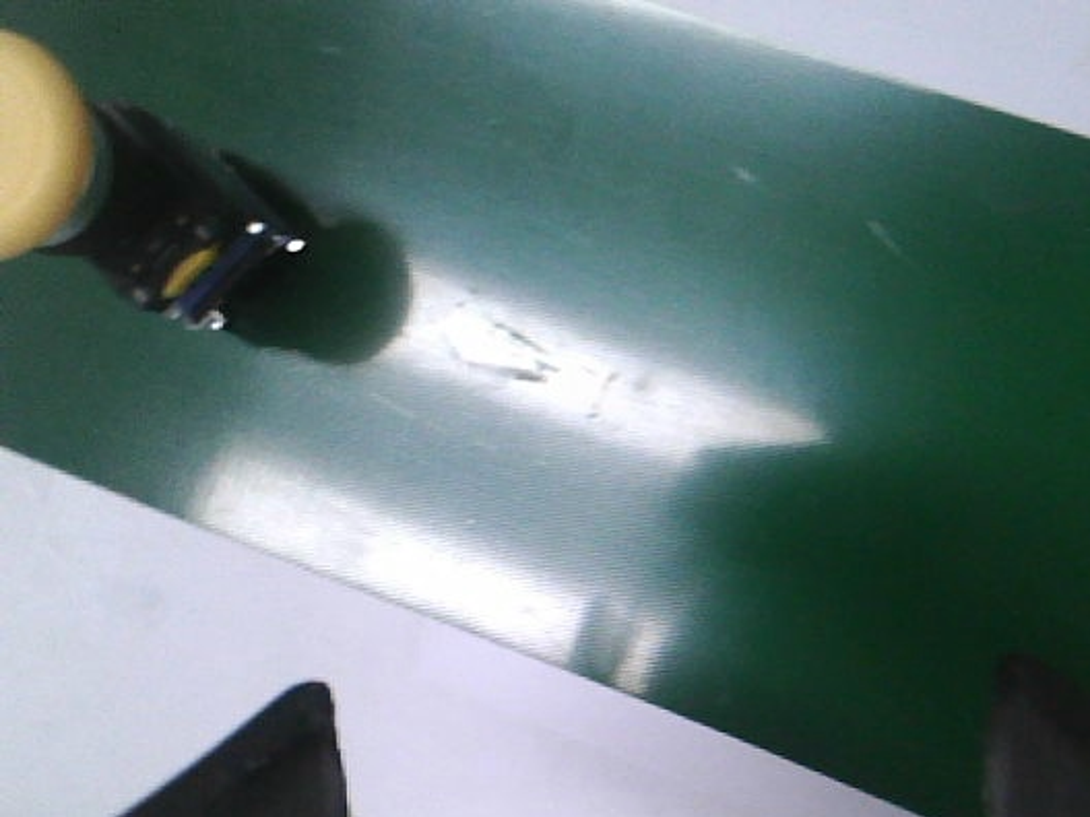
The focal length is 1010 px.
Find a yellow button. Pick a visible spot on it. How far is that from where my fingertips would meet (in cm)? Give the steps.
Where the fingertips would meet: pixel (680, 749), depth: about 11.7 cm
Yellow button: pixel (48, 149), depth: about 16.0 cm
Forward = object depth - fingertip depth = 16.0 - 11.7 = 4.3 cm
Right of the fingertips: about -9.7 cm
Down from the fingertips: about -8.2 cm
Distance = sqrt(forward^2 + right^2 + down^2) = sqrt(4.3^2 + (-9.7)^2 + (-8.2)^2) = 13.4 cm
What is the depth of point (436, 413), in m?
0.231
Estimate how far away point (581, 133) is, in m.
0.227
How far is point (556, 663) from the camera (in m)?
0.229
